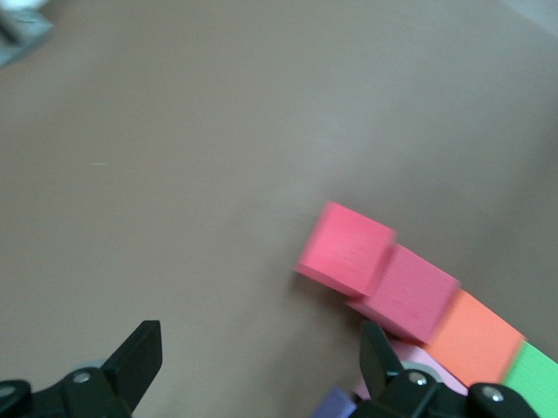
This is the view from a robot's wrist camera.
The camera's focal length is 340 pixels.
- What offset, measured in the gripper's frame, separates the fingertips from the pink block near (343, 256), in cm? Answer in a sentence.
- That's 6.2cm to the right, 1.5cm up and 11.9cm forward.
